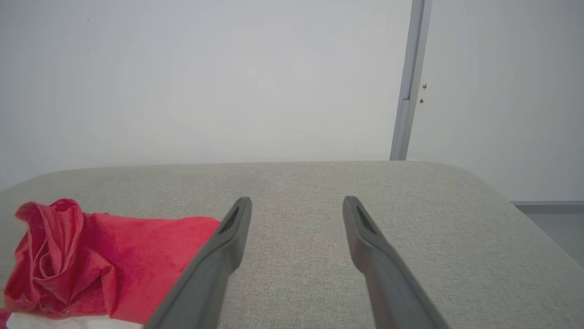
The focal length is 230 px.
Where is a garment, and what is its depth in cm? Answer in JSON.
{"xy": [102, 262], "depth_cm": 20.5}
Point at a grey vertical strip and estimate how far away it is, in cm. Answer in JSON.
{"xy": [412, 47], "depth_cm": 57.8}
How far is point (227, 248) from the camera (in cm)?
8.0
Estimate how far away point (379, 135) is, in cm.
64.2
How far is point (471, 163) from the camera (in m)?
0.71
